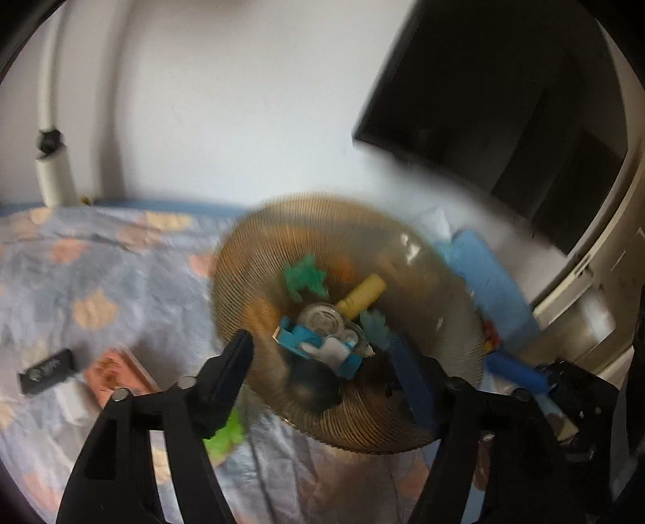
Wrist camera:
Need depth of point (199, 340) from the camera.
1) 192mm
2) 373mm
1
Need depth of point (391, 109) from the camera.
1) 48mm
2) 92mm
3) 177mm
3
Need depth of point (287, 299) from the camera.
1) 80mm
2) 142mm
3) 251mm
3
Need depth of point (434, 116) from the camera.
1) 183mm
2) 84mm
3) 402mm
1
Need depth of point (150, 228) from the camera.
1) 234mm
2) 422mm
1
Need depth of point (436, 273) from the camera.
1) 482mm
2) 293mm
2
